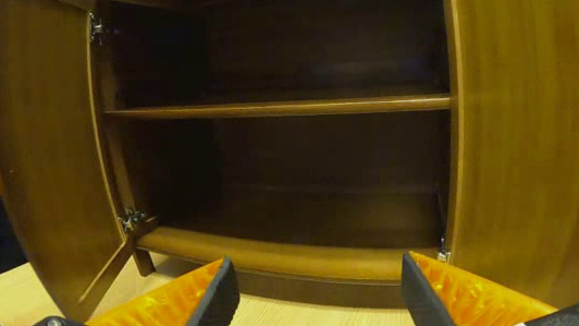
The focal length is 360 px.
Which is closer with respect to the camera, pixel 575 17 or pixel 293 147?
pixel 575 17

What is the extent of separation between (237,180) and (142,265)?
1.190 feet

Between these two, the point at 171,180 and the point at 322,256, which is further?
the point at 171,180

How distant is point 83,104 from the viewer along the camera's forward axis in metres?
0.475

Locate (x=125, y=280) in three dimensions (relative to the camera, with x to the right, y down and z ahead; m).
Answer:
(-0.331, 0.288, 0.623)

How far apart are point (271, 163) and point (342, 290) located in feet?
1.293

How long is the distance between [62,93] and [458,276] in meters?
0.529

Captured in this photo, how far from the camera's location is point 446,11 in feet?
1.071

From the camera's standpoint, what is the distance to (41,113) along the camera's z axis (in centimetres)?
38.9

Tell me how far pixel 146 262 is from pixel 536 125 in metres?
0.692

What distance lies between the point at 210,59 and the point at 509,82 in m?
0.695

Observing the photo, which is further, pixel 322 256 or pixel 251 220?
pixel 251 220

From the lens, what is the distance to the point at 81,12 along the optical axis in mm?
432

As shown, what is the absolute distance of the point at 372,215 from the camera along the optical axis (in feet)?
2.237

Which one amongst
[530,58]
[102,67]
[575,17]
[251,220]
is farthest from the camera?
[251,220]

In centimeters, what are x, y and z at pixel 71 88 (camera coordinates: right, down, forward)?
(-33.6, -10.9, 44.7)

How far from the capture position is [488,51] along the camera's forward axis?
0.233 meters

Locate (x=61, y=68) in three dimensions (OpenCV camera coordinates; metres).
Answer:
(-0.342, -0.138, 0.419)

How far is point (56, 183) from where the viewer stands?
41.7cm

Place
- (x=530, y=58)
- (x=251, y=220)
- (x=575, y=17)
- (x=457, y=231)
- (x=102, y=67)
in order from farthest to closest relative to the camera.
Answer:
1. (x=251, y=220)
2. (x=102, y=67)
3. (x=457, y=231)
4. (x=530, y=58)
5. (x=575, y=17)

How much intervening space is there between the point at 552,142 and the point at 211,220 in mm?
648

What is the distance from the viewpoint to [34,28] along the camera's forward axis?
35.0cm

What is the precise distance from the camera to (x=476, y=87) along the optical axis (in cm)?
28.4
